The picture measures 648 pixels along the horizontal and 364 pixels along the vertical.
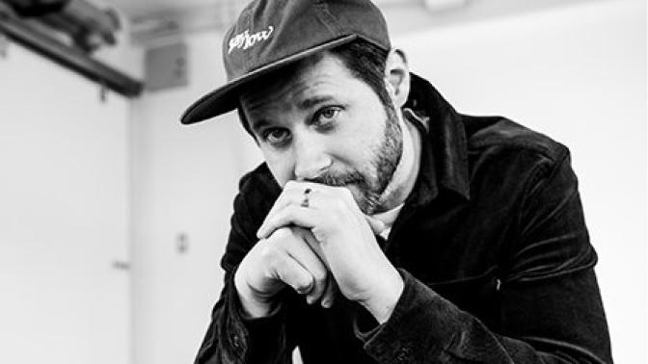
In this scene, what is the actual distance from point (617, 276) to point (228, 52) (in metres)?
2.35

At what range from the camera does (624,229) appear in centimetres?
303

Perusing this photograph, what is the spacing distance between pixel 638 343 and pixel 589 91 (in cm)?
97

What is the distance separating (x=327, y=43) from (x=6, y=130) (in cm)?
238

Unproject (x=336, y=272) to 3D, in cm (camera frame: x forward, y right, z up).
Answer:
(87, 1, -10)

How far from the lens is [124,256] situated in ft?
12.0

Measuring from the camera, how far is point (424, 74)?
3.36 m

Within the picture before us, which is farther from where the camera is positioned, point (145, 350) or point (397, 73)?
point (145, 350)

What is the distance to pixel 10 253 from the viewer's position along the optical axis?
2.97m

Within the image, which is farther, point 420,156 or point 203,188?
point 203,188

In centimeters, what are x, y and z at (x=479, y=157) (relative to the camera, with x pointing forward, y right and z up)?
(115, 22, 3)

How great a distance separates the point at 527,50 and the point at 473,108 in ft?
1.07

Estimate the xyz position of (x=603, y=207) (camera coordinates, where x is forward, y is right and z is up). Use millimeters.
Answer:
(3053, 1048, -96)

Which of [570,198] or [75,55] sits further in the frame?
[75,55]

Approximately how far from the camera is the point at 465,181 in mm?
1119

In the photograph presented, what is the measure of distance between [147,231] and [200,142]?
0.49 m

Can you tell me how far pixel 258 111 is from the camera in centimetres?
101

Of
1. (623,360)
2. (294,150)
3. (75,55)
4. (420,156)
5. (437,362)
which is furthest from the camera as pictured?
(75,55)

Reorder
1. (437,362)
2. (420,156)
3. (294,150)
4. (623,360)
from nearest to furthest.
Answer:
1. (437,362)
2. (294,150)
3. (420,156)
4. (623,360)

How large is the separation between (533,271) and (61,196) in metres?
2.65

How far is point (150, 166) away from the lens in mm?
3848

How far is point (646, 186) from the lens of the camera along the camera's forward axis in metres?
3.05

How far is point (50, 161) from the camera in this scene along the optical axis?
3.27 metres
